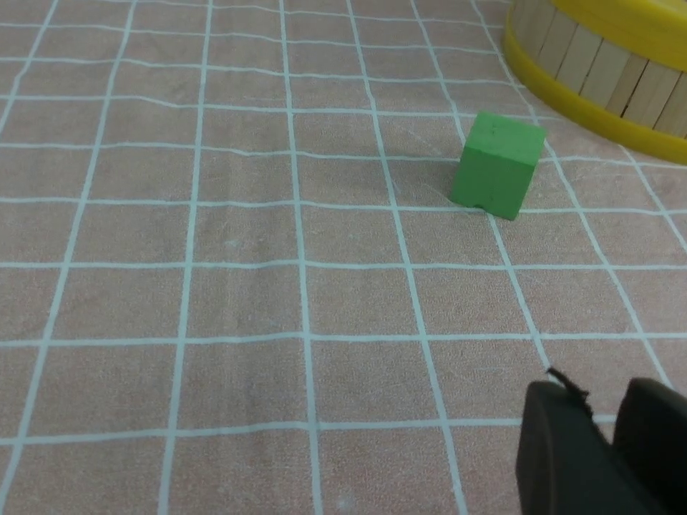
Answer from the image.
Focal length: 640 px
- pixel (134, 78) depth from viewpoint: 0.365 meters.
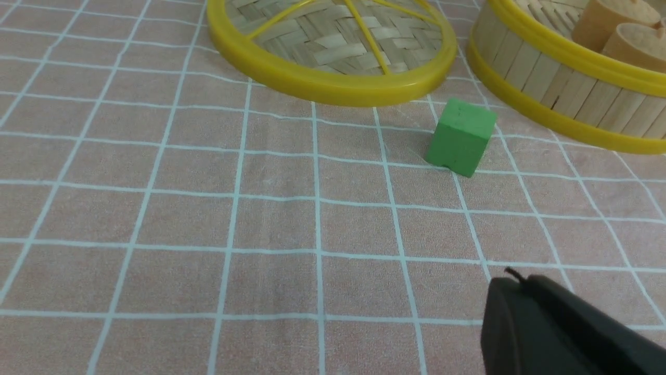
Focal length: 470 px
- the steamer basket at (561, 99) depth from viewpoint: 0.366 meters.
